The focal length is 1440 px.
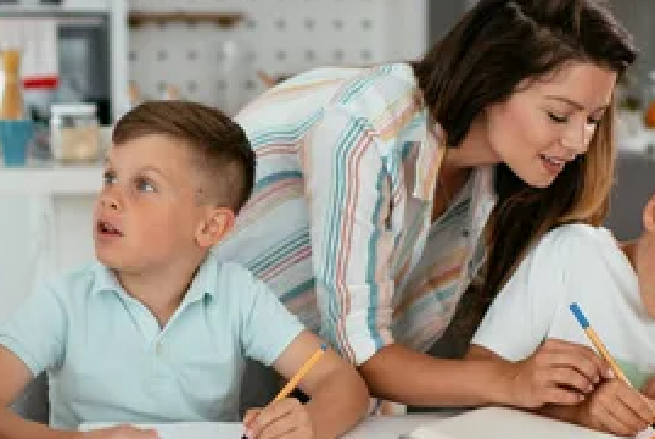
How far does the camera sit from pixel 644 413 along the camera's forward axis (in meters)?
1.57

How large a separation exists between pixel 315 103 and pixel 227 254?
9.9 inches

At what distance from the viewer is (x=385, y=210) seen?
1.83m

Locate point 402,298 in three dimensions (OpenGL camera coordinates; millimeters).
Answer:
(110, -116, -2119)

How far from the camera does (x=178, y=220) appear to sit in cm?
176

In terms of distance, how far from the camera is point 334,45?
23.7ft

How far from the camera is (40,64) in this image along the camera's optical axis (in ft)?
21.1

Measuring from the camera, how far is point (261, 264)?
6.75 ft

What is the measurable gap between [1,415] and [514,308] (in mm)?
730

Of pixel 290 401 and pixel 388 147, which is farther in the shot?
pixel 388 147

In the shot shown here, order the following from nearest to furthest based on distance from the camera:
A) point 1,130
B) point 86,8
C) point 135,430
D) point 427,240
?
point 135,430 → point 427,240 → point 1,130 → point 86,8

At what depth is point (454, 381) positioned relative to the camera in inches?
68.9

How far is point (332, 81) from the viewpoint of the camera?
6.75 ft

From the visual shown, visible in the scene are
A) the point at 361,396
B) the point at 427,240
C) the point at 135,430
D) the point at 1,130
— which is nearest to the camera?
the point at 135,430

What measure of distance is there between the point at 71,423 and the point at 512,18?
29.9 inches

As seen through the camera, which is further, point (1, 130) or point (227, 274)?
point (1, 130)

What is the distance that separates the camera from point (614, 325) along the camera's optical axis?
6.35 feet

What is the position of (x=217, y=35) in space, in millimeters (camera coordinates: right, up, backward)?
(-537, 898, -7045)

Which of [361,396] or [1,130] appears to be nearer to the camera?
[361,396]

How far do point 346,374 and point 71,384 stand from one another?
1.13 ft

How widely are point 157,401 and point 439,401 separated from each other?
1.13ft

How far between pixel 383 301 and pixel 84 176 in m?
1.92

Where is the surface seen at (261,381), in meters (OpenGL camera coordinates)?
(-0.09, -0.21, -1.90)
